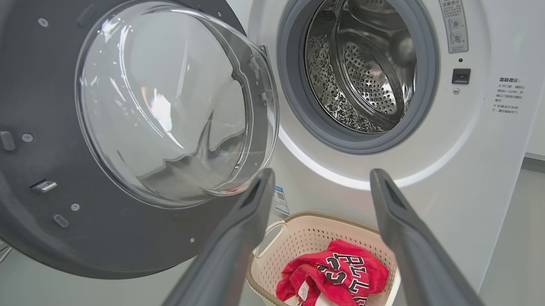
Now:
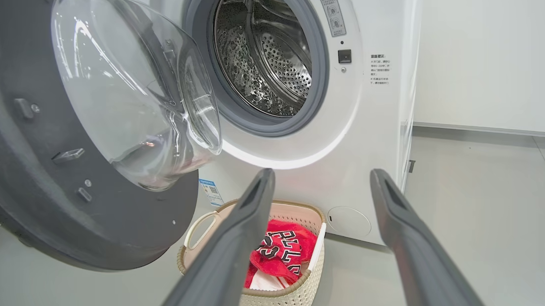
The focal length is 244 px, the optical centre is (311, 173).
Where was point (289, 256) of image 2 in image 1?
[357, 286]
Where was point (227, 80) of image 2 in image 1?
[311, 89]
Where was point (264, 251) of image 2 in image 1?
[329, 274]
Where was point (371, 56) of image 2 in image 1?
[500, 80]
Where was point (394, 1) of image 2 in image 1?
[544, 15]
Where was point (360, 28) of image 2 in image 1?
[492, 45]
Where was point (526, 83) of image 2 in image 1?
out of view
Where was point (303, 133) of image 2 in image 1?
[391, 154]
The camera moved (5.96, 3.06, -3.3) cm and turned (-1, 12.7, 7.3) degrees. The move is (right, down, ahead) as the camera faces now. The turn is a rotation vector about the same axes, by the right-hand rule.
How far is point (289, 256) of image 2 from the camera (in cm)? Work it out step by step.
Match in image 1: (357, 286)
Lens distortion: small
Corrected for the turn = (357, 286) rotated by (1, -12.7, -7.3) degrees = (316, 275)
Parallax in x = 316 - 289 = 27 px
Pixels from centre = 316 - 311 = 5 px
Depth = (focal length * move right - pixels from centre * move ahead) / parallax = (244 * 5.96 - 5 * (-3.3)) / 27 = (1454.24 - (-16.5)) / 27 = 1470.74 / 27 = 54.5 cm
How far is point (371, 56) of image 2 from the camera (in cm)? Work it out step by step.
Match in image 1: (500, 80)
Lens distortion: too large to triangulate
Estimated depth ~ 38.2 cm
